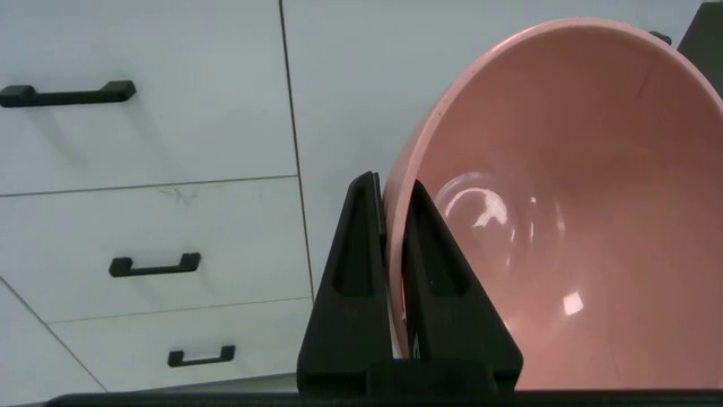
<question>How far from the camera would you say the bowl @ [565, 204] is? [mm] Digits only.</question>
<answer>170</answer>
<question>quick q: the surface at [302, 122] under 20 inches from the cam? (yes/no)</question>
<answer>Yes.</answer>
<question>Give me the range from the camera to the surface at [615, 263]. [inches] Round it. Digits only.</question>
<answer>6</answer>
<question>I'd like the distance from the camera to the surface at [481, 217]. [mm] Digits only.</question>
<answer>173</answer>
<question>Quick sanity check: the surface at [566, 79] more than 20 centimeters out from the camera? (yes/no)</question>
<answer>No.</answer>
